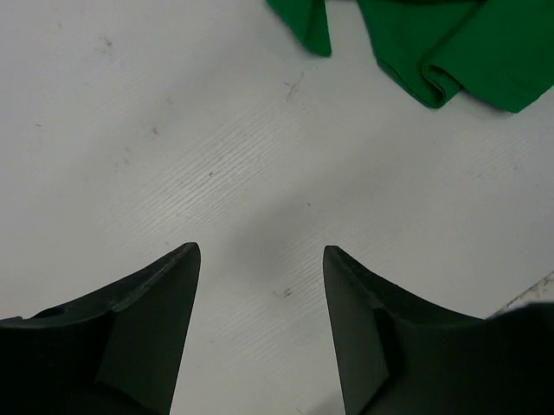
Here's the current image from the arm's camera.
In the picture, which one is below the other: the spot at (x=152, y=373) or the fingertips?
The spot at (x=152, y=373).
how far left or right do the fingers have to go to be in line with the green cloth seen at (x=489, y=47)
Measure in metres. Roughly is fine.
Right 0.19 m.
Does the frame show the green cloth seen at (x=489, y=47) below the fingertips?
No.
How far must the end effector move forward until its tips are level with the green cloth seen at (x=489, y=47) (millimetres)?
214 mm.
